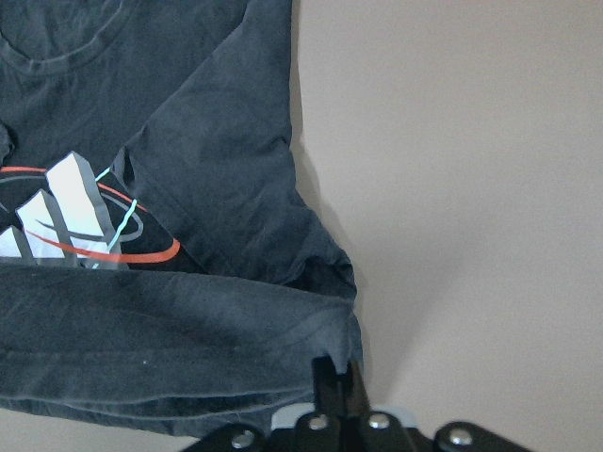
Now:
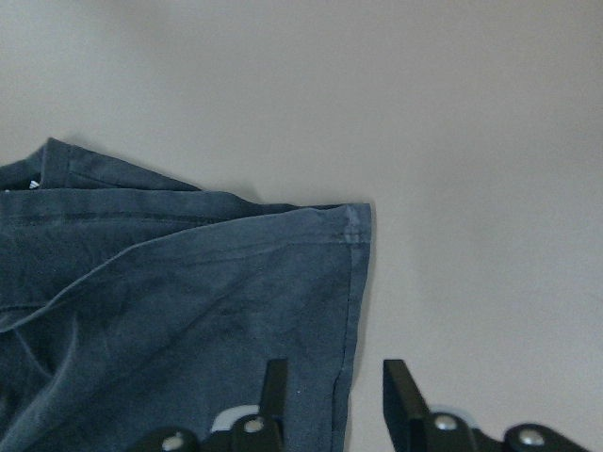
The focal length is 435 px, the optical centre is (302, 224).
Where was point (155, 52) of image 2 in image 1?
out of view
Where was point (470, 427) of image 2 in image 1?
on the gripper
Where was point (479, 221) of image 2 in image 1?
out of view
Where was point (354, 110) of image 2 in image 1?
out of view
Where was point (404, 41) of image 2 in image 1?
out of view
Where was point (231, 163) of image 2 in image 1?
out of view
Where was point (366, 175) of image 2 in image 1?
out of view
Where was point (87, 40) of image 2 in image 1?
out of view
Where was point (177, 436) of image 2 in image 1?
on the gripper
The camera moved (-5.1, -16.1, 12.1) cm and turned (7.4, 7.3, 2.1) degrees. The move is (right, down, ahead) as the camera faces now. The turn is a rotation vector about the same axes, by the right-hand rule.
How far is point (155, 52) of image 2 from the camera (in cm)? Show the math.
In image 1: out of view, so can't triangulate
Estimated depth ≈ 30.6 cm
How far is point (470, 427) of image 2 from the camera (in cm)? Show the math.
In image 1: it moves with the camera, so can't triangulate
Estimated depth ≈ 10.5 cm
